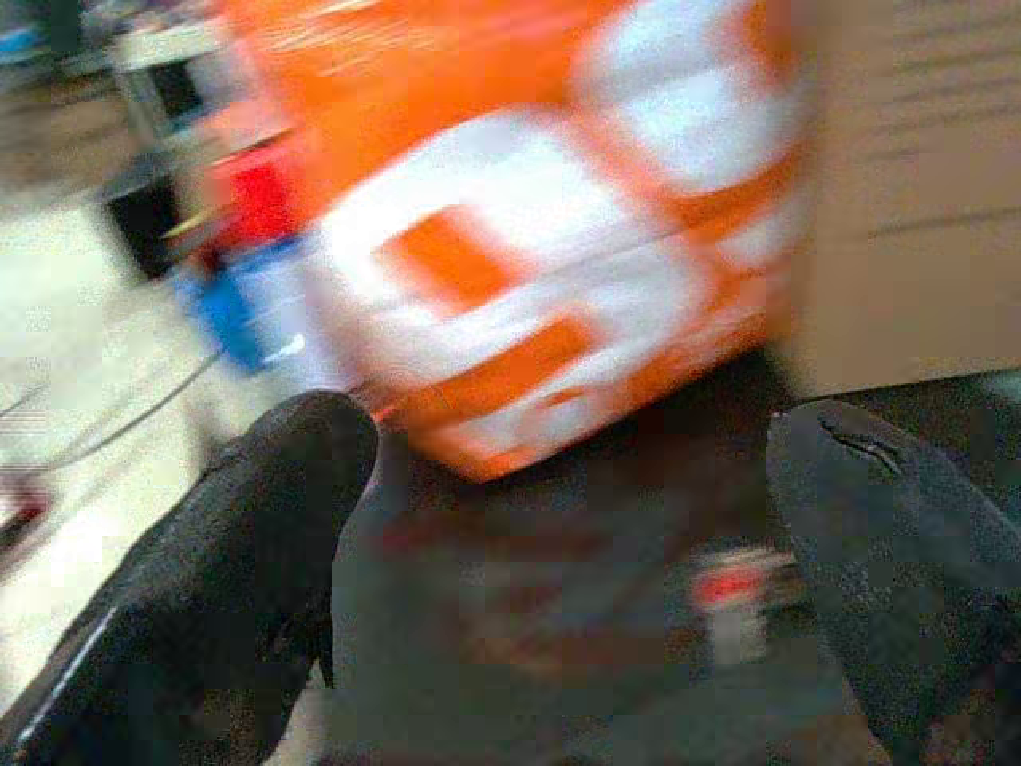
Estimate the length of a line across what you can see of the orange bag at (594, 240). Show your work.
True size ≈ 29.8 cm
Opposite edges: (321, 240), (800, 240)
Apparent size = 800 - 321 = 479 px
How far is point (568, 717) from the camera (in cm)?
32.3
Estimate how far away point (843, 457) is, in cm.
8.0
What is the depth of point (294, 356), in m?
0.517
